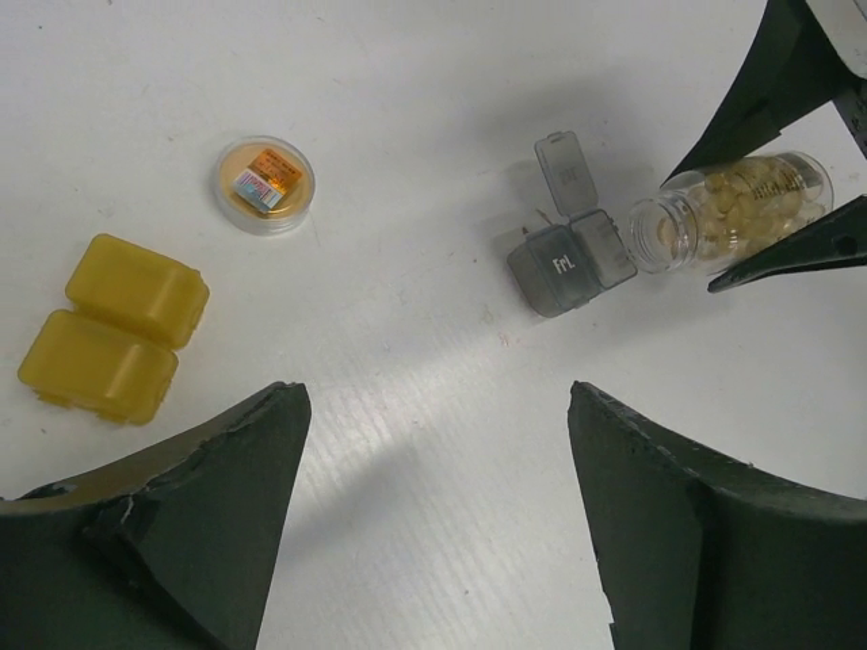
Euclidean distance, fingertips → the round bottle cap at x=263, y=176? About 12.4 cm.
Left or right of the gripper: the yellow box at x=83, y=362? Left, no doubt.
how far ahead of the gripper tips is the yellow box at x=83, y=362 along its axis 1.6 cm ahead.
